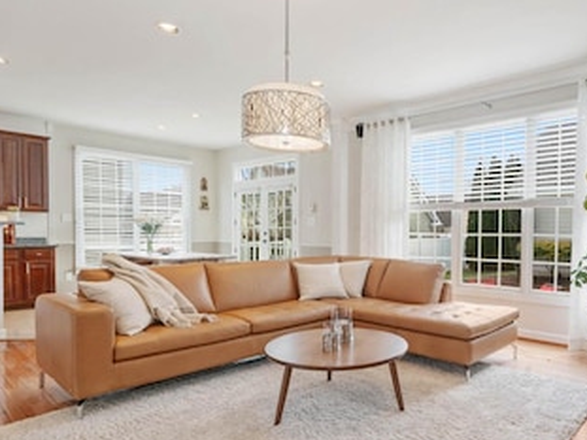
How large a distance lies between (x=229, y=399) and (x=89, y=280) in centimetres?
126

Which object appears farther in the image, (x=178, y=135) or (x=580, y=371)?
(x=178, y=135)

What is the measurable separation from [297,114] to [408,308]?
1.95 meters

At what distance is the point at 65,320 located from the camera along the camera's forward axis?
2812mm

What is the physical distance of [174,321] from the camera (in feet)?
10.4

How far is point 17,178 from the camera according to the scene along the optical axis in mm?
6604

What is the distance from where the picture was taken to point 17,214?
261 inches

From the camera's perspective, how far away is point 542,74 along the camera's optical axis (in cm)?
356

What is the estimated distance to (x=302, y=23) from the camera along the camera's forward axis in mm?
3104

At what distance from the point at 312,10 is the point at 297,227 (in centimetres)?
401

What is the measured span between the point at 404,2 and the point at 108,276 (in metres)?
2.75

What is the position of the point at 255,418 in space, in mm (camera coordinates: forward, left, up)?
(2491, 171, -1142)

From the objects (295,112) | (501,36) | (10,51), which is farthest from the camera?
(10,51)

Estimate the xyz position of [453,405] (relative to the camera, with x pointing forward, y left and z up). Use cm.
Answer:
(242, -102, -116)

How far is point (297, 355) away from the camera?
2438 mm

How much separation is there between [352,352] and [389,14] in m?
2.25

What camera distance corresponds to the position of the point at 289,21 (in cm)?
310

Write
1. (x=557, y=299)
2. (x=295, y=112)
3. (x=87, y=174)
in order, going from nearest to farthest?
(x=295, y=112), (x=557, y=299), (x=87, y=174)

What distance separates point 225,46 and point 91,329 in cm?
232

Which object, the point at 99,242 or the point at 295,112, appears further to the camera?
the point at 99,242

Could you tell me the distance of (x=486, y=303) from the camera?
4.16m

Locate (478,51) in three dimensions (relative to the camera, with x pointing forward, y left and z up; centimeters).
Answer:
(328, -157, 140)

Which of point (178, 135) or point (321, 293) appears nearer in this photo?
point (321, 293)
